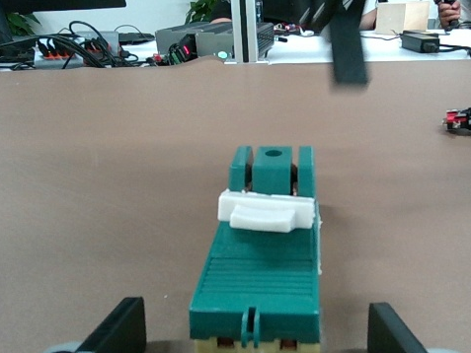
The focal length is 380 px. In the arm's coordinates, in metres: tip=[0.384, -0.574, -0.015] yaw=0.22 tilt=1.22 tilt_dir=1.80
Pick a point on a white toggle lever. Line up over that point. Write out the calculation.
White toggle lever: pixel (266, 212)
Spot straight below the gripper: (259, 320)
Gap right in the image ~ 0.005 m
Gap up in the image ~ 0.012 m
Image right, in the arm's axes = (cos(yaw), sin(yaw)) = (cos(0.22), sin(0.22)) = (0.976, 0.218)
Image up, in the arm's axes = (-sin(yaw), cos(yaw)) = (-0.218, 0.976)
Move = gap right * image right + gap up * image up = 0.005 * (0.976, 0.218) + 0.012 * (-0.218, 0.976) = (0.002, 0.013) m
Target = tip + move = (0.384, -0.574) + (0.002, 0.013) = (0.386, -0.561) m
Length of the move = sqrt(0.002**2 + 0.013**2) = 0.013 m
Lined up already (within 0.02 m)? 0.013 < 0.02, so yes
